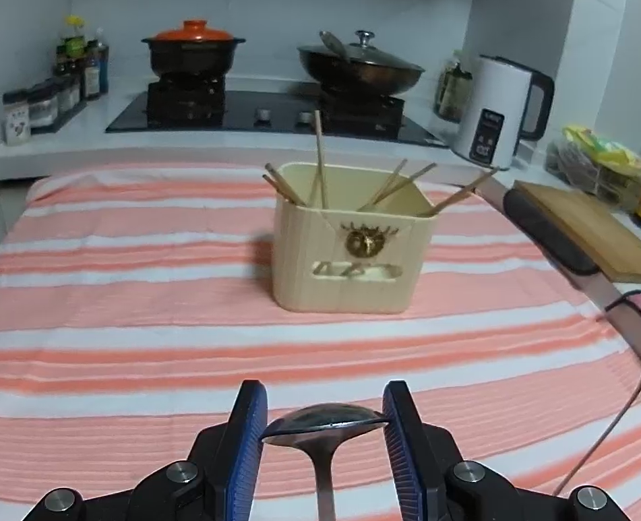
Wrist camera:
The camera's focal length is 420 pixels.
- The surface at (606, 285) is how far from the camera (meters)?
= 0.509
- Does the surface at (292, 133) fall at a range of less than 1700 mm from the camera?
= Yes.
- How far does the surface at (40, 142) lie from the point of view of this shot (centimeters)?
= 67.8
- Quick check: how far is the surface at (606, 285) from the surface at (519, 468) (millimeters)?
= 351
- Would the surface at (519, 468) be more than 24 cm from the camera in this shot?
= Yes.
